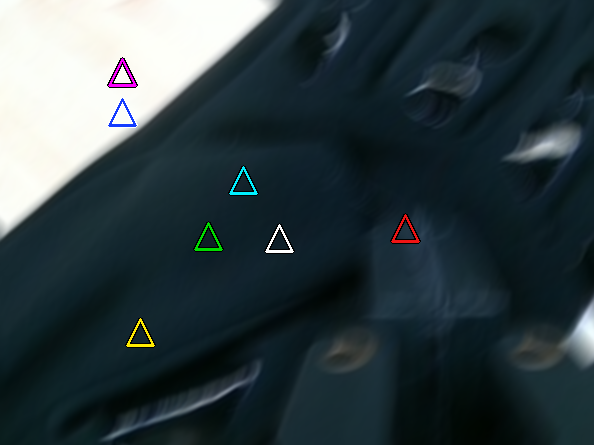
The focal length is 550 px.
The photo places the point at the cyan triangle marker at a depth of 0.104 m.
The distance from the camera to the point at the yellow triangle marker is 0.097 m.
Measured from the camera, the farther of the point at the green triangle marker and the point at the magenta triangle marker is the point at the magenta triangle marker.
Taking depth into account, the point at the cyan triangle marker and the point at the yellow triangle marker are 0.032 m apart.
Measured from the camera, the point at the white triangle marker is 0.100 m away.
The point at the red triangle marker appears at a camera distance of 0.093 m.
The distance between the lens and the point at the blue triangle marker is 0.141 m.
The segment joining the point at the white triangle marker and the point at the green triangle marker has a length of 0.012 m.
